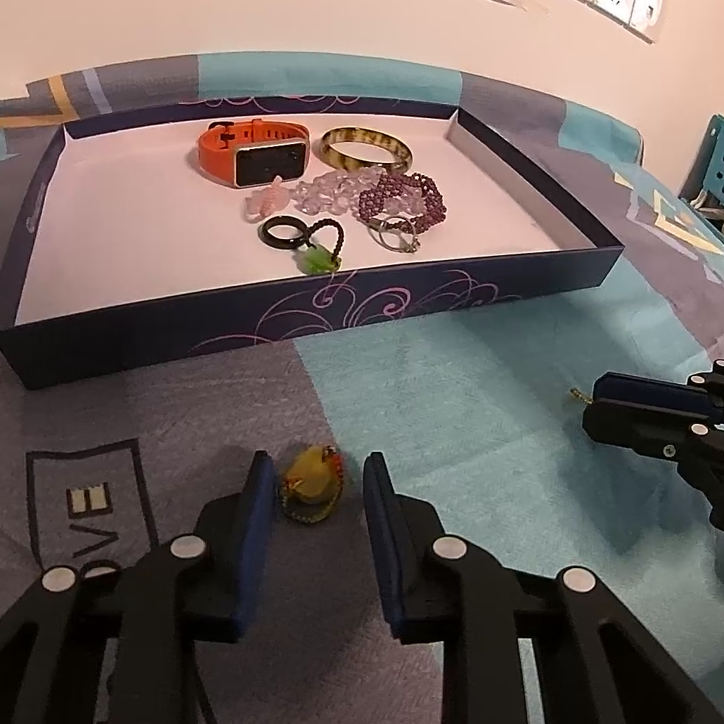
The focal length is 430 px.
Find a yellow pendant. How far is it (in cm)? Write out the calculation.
Position in the image: (311, 483)
Endpoints: (311, 445), (311, 524)
Span in the image = 524 - 445 = 79 px
Actual span ~ 2.3 cm
Depth = focal length * actual span / span in the image = 430 * 2.3 / 79 = 12.5 cm
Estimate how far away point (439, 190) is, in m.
0.251
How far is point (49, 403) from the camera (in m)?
0.130
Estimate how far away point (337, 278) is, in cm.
14.3
